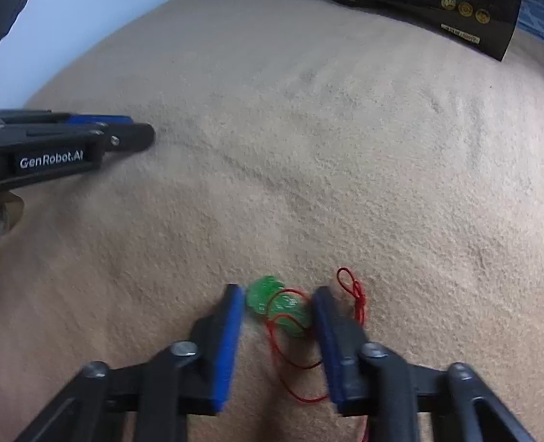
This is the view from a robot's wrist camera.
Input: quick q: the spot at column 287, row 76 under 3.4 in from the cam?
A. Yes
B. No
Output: B. No
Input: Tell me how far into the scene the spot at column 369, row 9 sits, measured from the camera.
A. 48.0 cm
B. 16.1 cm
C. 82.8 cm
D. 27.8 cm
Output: D. 27.8 cm
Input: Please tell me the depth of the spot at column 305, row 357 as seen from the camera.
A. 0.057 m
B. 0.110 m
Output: B. 0.110 m
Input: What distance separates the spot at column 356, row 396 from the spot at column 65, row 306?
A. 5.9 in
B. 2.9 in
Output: A. 5.9 in
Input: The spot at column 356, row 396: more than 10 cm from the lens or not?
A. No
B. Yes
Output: A. No
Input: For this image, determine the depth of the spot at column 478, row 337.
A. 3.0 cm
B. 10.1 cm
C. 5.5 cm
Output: B. 10.1 cm
